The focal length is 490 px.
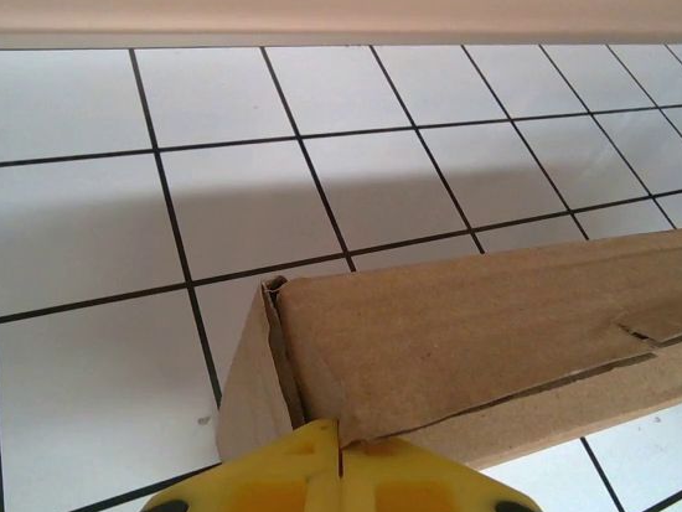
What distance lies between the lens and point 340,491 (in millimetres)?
66

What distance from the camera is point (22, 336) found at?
0.237 metres

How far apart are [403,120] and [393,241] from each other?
11.9 centimetres

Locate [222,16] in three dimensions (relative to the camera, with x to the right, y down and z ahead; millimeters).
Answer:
(-96, -193, 397)

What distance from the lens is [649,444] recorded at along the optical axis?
304 mm

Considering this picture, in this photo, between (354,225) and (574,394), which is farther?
(354,225)

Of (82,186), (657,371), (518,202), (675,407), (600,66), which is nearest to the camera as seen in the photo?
(657,371)

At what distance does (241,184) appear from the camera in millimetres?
322

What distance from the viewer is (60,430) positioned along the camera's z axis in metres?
0.221

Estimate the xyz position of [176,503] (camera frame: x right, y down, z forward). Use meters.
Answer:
(-0.022, 0.033, 0.063)

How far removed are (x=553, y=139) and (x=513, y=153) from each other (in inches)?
2.07

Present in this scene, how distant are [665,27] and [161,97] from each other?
62.1 centimetres

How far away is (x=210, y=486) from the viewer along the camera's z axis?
6.8 centimetres

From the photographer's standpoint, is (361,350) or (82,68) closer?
(361,350)

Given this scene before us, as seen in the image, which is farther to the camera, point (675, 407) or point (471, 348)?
point (675, 407)

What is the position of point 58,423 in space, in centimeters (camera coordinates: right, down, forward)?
(-13.2, 7.8, 22.2)

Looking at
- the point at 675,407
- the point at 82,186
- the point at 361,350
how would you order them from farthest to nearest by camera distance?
the point at 675,407 → the point at 82,186 → the point at 361,350

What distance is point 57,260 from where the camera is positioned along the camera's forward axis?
0.858ft

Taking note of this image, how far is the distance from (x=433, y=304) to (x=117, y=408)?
0.607 feet

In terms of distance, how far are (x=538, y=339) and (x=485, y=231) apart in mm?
255

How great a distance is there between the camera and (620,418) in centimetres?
12.2

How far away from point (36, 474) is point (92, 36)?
0.296m

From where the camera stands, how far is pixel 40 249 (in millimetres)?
262
